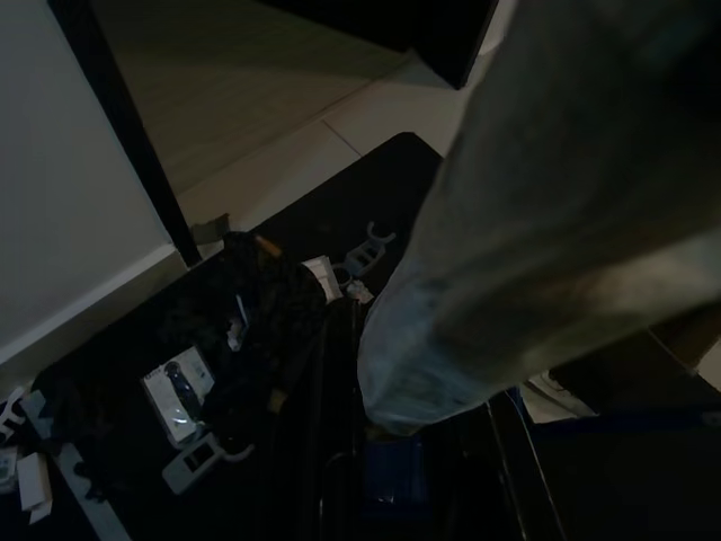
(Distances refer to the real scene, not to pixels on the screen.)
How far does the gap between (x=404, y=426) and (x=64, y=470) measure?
875 mm

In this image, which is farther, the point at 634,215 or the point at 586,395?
the point at 586,395

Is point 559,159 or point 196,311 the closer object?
point 559,159

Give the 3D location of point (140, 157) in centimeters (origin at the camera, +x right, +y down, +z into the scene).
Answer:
(-30.0, -15.2, 61.5)

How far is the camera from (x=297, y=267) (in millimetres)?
793

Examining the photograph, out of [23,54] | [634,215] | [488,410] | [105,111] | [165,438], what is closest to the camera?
[634,215]

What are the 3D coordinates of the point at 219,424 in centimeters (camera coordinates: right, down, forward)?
(-23.8, 26.0, 75.9)

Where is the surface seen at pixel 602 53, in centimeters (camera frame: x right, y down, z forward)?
(2.3, -2.1, 4.3)

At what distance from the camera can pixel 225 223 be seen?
0.917 meters

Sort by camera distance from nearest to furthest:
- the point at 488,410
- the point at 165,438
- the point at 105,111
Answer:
the point at 488,410
the point at 105,111
the point at 165,438

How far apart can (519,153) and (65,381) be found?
36.00 inches

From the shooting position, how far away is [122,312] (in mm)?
831

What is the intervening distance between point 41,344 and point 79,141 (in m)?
0.409

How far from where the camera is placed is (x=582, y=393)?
79.7 cm

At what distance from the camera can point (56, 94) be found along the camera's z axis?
462 mm

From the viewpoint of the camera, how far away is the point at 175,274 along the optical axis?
86.3 cm

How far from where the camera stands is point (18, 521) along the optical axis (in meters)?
0.697

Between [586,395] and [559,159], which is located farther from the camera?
[586,395]

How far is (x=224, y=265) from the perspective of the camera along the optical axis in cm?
79.7

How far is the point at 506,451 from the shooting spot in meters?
0.066

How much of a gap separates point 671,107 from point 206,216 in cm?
93.4

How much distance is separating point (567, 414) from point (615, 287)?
82.7 centimetres
